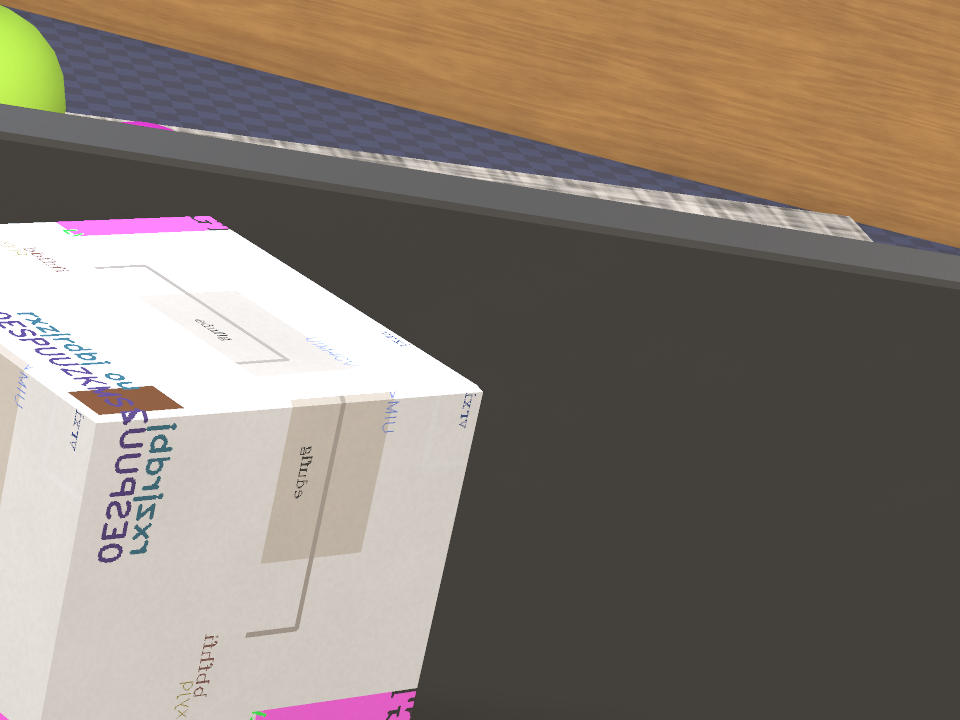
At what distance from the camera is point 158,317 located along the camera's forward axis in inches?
21.20

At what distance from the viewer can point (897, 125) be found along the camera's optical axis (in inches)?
147.06

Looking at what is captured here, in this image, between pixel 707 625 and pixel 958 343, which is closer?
pixel 958 343

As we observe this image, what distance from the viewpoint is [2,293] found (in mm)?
534

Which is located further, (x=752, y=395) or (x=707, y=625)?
(x=707, y=625)

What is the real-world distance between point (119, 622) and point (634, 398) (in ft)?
0.738

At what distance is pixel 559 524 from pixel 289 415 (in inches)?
9.64

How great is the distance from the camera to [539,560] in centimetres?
76.9

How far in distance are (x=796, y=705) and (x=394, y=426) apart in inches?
11.93

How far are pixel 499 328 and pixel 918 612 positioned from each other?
0.133 meters

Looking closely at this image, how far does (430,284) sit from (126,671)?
0.188m

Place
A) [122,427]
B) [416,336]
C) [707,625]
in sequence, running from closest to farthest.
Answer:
[122,427], [416,336], [707,625]

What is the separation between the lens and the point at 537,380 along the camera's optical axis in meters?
0.717

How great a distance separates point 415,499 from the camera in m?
0.540

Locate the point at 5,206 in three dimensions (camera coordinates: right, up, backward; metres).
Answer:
(-0.085, 0.028, -0.674)

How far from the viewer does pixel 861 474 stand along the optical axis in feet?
2.438

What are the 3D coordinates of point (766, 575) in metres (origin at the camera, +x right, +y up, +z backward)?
(0.059, -0.044, -0.773)

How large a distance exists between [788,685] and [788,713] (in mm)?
12

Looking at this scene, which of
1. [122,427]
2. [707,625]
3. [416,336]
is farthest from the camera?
[707,625]

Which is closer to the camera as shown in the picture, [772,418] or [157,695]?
[157,695]

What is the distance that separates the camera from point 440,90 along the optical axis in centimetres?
381.0

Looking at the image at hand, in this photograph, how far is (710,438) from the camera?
733 millimetres

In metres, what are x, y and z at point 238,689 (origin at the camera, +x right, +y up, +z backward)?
(-0.034, -0.047, -0.532)
